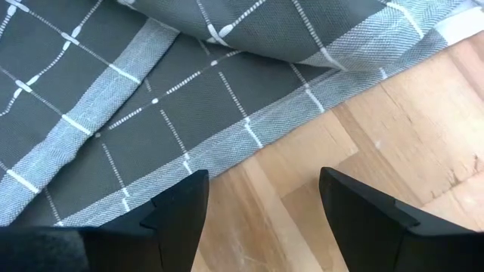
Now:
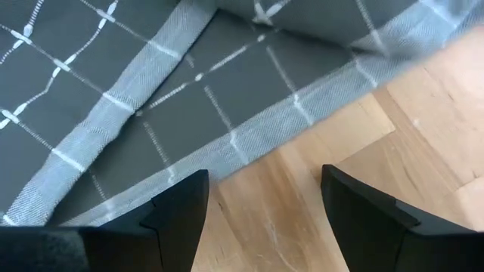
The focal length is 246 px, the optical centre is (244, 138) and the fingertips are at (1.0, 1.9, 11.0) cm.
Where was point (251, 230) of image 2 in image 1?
[219, 252]
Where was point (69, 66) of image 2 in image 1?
[30, 87]
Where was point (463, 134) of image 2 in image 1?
[422, 156]
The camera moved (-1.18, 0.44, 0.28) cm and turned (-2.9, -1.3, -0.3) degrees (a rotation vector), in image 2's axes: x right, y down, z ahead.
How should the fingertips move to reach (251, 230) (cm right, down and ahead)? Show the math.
Match in image 1: (219, 252)
Lens distortion: small
Without the rotation = (219, 252) rotated by (2.9, 1.3, 0.3) degrees = (225, 237)
Parallax in x = 225 - 251 = -26 px
Pixels from centre = 225 - 244 = -19 px
Depth = (focal length · move right - pixels from centre · move ahead) / parallax = (246 · (-1.18) - (-19) · 0.28) / (-26) = (-290.28 - (-5.32)) / (-26) = -284.96 / (-26) = 11.0 cm
Right of the camera = (x - centre x) · depth / focal length = (251 - 244) · 11.0 / 246 = 0.3 cm
Down from the camera = (y - centre y) · depth / focal length = (230 - 138) · 11.0 / 246 = 4.1 cm
Offset = (right, down, depth) - fingertips = (0.3, 4.1, 11.0) - (1.0, 1.9, 11.0) = (-0.7, 2.2, 0.0) cm
Would the fingertips close on that exact spot? no
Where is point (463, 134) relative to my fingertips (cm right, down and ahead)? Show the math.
Match in image 1: (422, 156)
Lens distortion: small
Without the rotation = (422, 156) rotated by (2.9, 1.3, 0.3) degrees = (430, 145)
Parallax in x = 430 - 463 = -33 px
Pixels from centre = 430 - 244 = 186 px
Depth = (focal length · move right - pixels from centre · move ahead) / parallax = (246 · (-1.18) - 186 · 0.28) / (-33) = (-290.28 - 52.08) / (-33) = -342.36 / (-33) = 10.4 cm
Right of the camera = (x - centre x) · depth / focal length = (463 - 244) · 10.4 / 246 = 9.3 cm
Down from the camera = (y - centre y) · depth / focal length = (134 - 138) · 10.4 / 246 = -0.2 cm
Offset = (right, down, depth) - fingertips = (9.3, -0.2, 10.4) - (1.0, 1.9, 11.0) = (8.3, -2.1, -0.6) cm
Would the fingertips close on that exact spot? no
